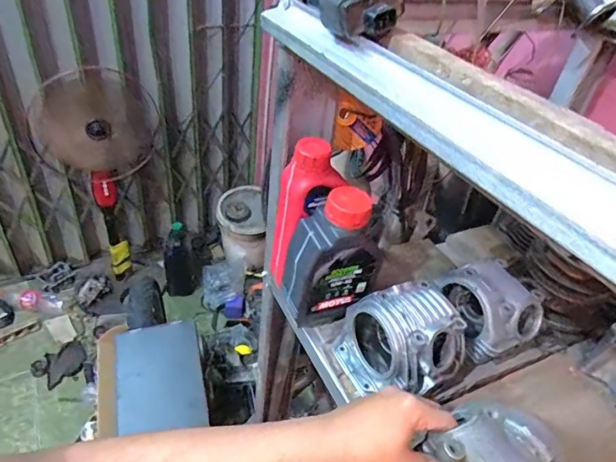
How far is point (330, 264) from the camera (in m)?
0.55
